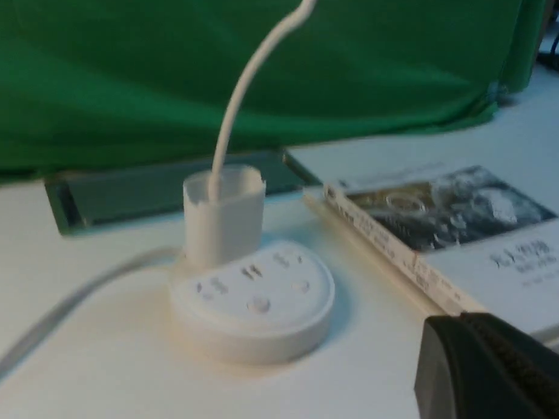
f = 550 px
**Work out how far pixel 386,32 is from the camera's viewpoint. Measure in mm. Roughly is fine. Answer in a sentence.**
The depth of pixel 386,32 is 617 millimeters.

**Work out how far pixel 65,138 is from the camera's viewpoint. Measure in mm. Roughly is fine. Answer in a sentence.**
The depth of pixel 65,138 is 530 millimeters.

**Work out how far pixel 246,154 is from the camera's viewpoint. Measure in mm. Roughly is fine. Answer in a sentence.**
The depth of pixel 246,154 is 613 millimeters.

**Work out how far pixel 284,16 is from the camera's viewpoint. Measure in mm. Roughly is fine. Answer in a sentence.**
The depth of pixel 284,16 is 569 millimeters.

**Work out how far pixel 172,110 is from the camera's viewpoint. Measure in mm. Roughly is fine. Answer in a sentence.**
The depth of pixel 172,110 is 559 millimeters.

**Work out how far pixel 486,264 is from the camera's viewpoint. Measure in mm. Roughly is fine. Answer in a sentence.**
The depth of pixel 486,264 is 415 millimeters.

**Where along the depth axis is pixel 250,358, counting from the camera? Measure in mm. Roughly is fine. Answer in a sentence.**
The z-distance from the camera to pixel 250,358 is 362 millimeters.

